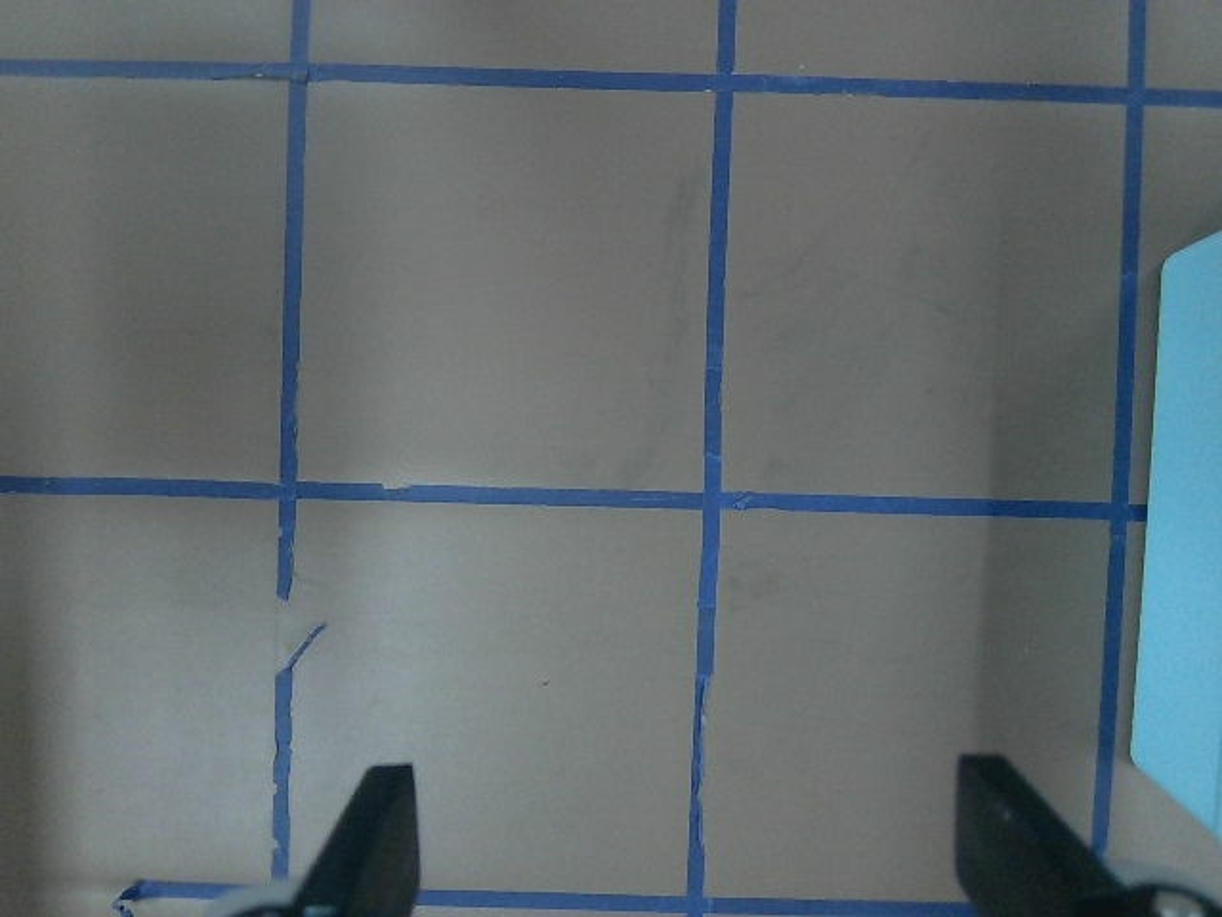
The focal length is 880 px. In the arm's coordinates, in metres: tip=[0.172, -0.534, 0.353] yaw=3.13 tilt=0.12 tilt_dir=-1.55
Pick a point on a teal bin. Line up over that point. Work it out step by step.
Teal bin: pixel (1192, 518)
Where the gripper would land: (641, 572)
Gap right in the picture: about 0.296 m
Gap up in the picture: about 0.029 m
Picture right, in the arm's axes = (cos(yaw), sin(yaw)) = (cos(3.13), sin(3.13)) = (-1.000, 0.012)
Picture up, in the arm's axes = (-sin(yaw), cos(yaw)) = (-0.012, -1.000)
Move = gap right * picture right + gap up * picture up = 0.296 * (-1.000, 0.012) + 0.029 * (-0.012, -1.000) = (-0.296, -0.025) m
New position = tip + move = (0.172, -0.534) + (-0.296, -0.025) = (-0.124, -0.559) m
Length of the move = sqrt((-0.296)^2 + (-0.025)^2) = 0.297 m
Already lined up (within 0.02 m)? 0.297 >= 0.02, so no
